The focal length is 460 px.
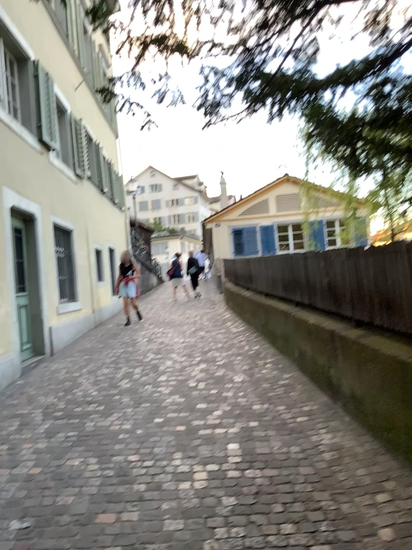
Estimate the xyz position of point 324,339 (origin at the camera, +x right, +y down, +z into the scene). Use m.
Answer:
(1.13, 0.67, 4.34)

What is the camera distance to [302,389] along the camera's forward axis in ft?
14.8

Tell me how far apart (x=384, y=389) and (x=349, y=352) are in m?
0.69

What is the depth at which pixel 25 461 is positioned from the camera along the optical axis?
10.4 feet

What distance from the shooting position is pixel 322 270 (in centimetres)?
446

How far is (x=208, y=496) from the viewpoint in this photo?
2604mm

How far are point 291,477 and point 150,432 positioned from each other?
1253 mm

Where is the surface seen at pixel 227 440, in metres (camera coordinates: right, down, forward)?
(0.16, 1.26, 3.36)

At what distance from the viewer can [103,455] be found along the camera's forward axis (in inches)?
126

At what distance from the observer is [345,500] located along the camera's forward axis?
8.18 feet

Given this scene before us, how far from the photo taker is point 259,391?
178 inches

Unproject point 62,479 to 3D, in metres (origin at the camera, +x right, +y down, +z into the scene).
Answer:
(-0.90, 1.32, 2.89)

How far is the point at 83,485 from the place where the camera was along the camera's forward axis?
279 cm

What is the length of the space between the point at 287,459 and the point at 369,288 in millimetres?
1356

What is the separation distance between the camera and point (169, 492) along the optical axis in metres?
2.67
